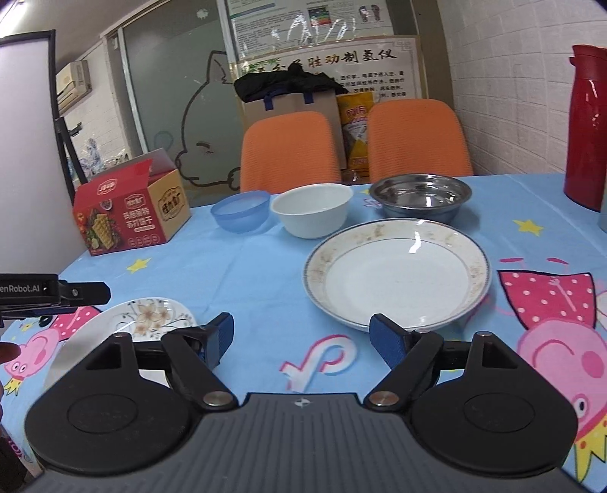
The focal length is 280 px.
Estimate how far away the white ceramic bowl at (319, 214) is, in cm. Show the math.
Real span ≈ 8.6 cm
Edges: (279, 217), (347, 206)
Apparent span = √((347 − 279)² + (217 − 206)²) = 69 px
Distance from the camera = focal length × real span ÷ apparent span = 280 × 8.6 ÷ 69 = 34.9 cm
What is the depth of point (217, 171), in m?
1.569
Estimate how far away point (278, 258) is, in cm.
35.3
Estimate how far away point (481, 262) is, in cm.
22.4
